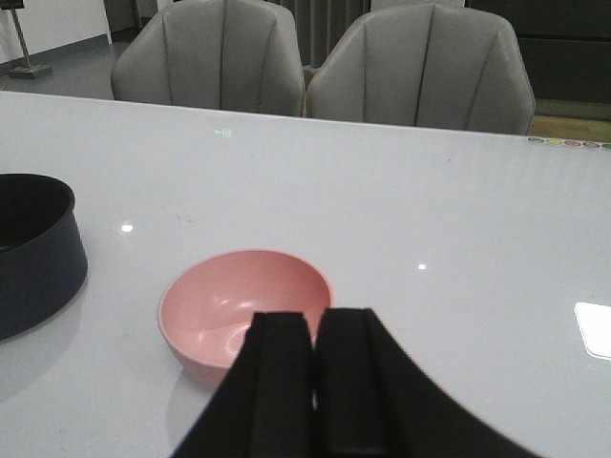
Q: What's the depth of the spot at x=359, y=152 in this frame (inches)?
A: 29.8
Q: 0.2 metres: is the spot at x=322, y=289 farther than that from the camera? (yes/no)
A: Yes
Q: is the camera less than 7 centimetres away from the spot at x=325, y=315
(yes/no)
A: No
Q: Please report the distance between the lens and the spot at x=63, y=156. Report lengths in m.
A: 0.746
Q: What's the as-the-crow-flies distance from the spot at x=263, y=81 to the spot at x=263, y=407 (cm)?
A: 111.5
